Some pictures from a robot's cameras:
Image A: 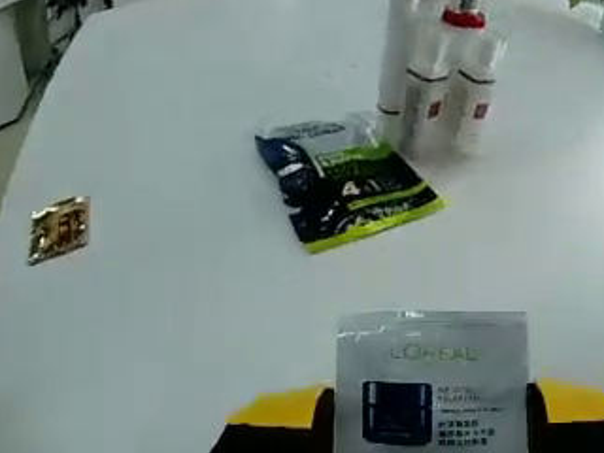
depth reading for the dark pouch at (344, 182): 13 in
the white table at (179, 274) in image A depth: 11 in
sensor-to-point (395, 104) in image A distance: 13 in
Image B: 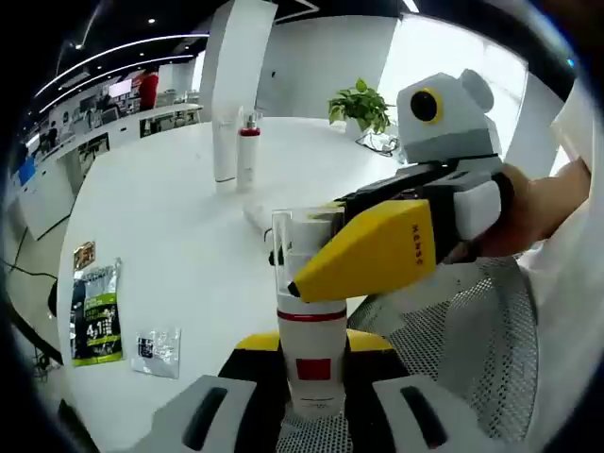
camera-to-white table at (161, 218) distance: 11 in
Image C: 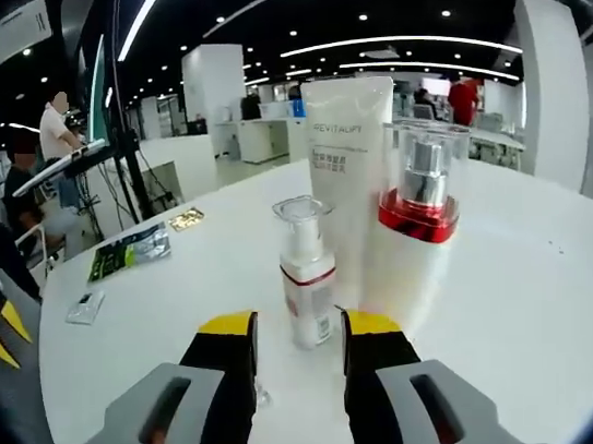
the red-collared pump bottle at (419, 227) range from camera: 4 in
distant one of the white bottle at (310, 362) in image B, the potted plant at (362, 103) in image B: the potted plant
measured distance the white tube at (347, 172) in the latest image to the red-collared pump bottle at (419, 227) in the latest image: 2 in
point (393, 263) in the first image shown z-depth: 11 in
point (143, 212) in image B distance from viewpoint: 11 in
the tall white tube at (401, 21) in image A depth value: 11 in
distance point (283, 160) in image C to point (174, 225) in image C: 134 in
